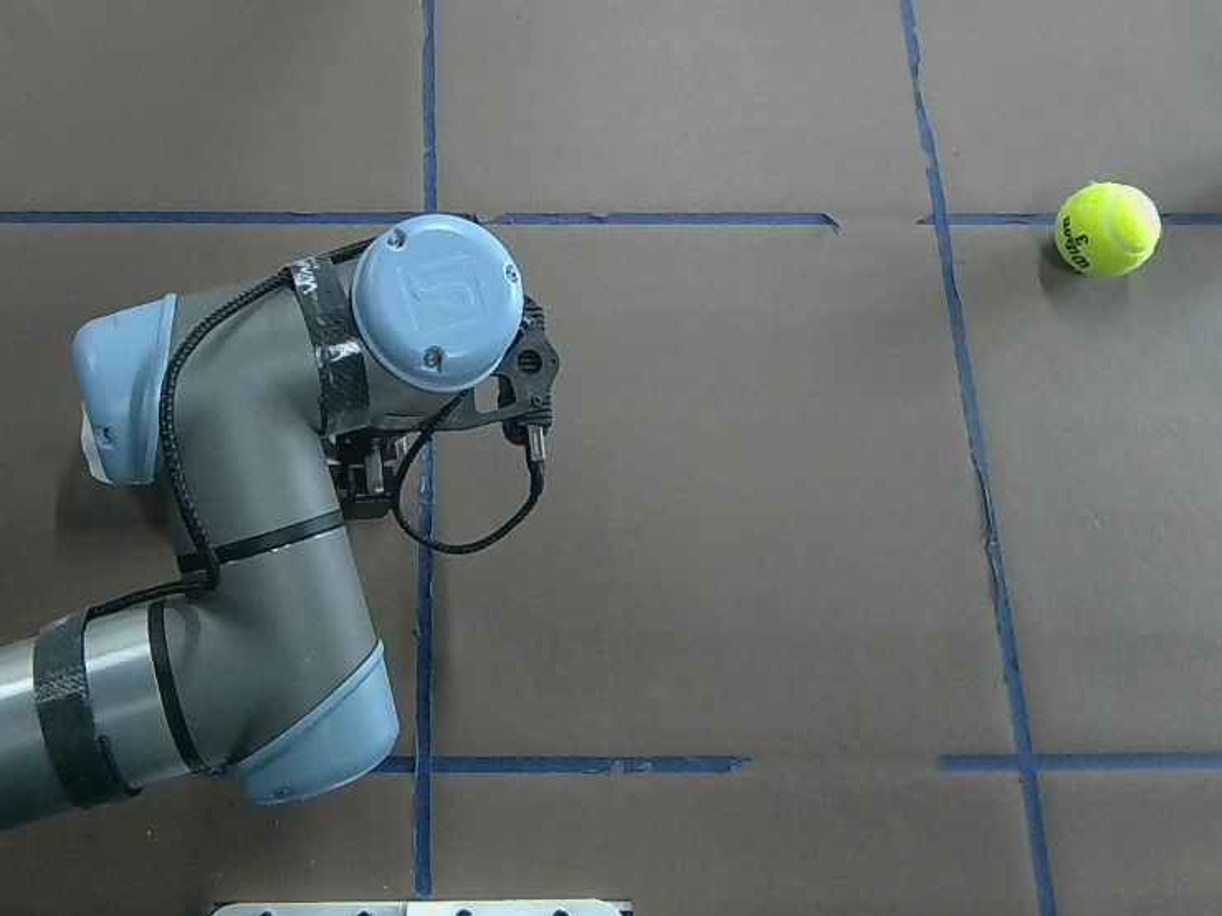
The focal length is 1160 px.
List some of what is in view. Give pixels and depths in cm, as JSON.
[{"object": "yellow tennis ball", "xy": [1102, 229], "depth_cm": 83.6}]
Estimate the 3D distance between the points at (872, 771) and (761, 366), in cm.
28.7
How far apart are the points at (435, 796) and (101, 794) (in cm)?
31.4
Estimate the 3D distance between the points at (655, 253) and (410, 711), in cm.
38.5
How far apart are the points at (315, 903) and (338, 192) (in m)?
0.504
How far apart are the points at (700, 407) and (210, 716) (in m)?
0.474
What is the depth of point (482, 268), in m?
0.507
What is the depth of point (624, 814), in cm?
74.4
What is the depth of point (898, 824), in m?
0.747
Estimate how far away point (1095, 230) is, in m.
0.838
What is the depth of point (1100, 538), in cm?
81.5
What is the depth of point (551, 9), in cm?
97.4
